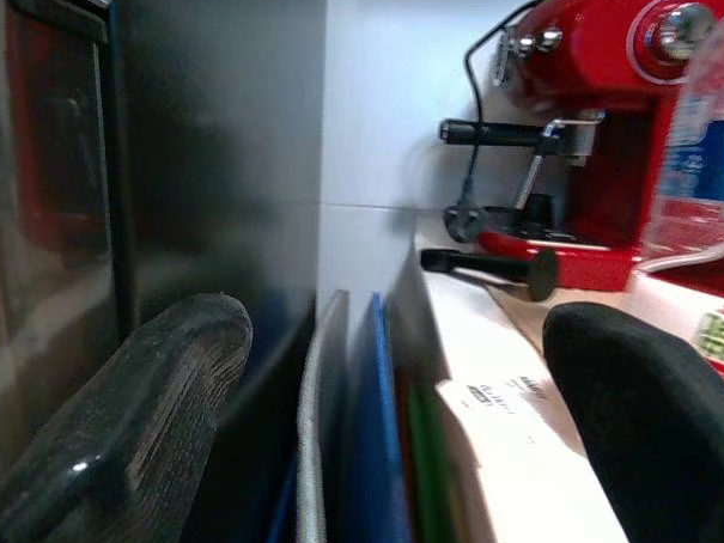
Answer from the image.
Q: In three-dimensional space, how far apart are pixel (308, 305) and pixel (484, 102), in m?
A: 0.342 m
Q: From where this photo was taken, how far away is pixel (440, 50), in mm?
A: 634 mm
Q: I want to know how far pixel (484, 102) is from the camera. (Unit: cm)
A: 62.8 cm
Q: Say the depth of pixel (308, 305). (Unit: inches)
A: 22.2 in
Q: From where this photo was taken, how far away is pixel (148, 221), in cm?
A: 17.3 cm
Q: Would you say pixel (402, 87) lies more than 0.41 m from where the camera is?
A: yes
